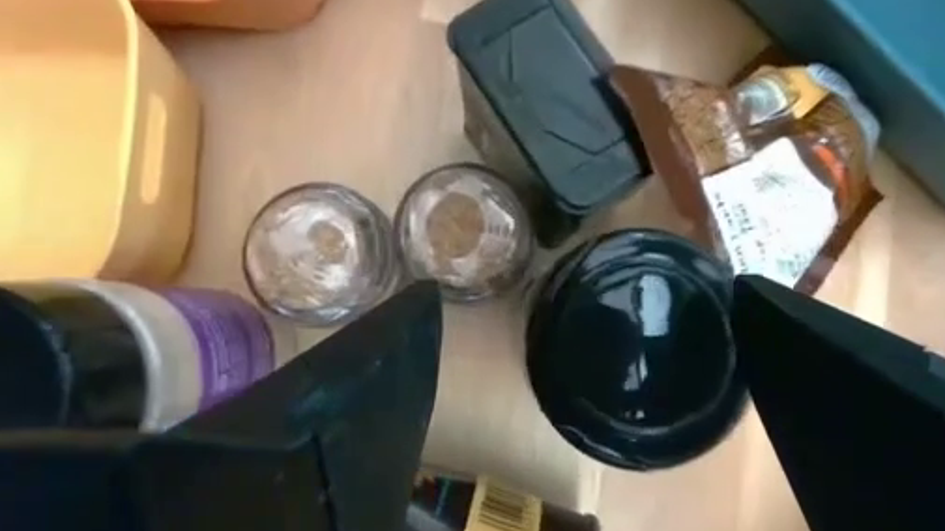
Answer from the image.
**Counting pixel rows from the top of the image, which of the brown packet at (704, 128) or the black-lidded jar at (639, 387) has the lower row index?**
The brown packet

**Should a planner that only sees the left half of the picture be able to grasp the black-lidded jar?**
No

